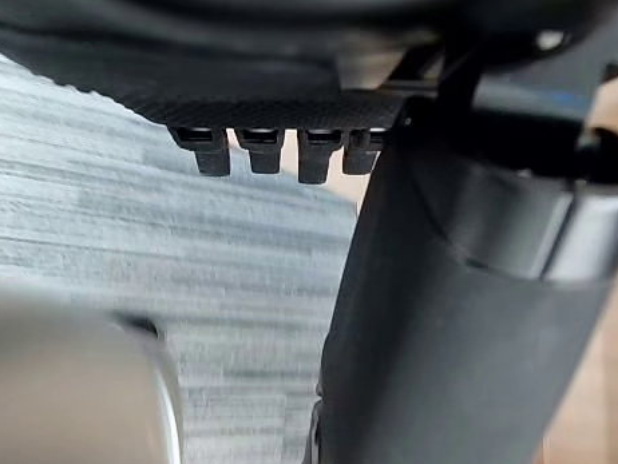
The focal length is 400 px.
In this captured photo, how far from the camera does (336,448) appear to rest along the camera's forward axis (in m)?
0.069

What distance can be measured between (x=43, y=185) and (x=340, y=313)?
0.595 m

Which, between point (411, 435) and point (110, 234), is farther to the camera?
point (110, 234)

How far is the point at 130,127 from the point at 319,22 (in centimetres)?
62.1

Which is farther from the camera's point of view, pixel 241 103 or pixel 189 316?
pixel 189 316

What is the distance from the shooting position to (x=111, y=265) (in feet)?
1.814

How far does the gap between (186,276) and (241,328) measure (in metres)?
0.117

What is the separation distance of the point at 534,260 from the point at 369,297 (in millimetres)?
22

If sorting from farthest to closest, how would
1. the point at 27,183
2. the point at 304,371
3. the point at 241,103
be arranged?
the point at 304,371 → the point at 27,183 → the point at 241,103

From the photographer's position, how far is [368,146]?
11.6 cm

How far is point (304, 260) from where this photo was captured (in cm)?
68.4

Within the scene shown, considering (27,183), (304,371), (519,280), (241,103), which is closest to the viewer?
(519,280)

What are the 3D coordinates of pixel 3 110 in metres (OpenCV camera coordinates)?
(-0.408, -0.163, 0.529)

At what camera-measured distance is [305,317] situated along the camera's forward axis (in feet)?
2.187

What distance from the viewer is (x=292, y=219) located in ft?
2.249

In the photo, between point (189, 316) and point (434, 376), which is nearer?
point (434, 376)

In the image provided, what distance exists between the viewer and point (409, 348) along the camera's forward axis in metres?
0.057

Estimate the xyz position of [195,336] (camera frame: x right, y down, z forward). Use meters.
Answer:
(-0.167, 0.154, 0.586)

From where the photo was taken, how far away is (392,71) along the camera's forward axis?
59 millimetres

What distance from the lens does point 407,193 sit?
0.057 meters

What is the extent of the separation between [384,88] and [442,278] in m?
0.030

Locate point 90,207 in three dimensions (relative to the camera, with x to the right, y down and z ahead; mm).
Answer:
(-305, -34, 554)
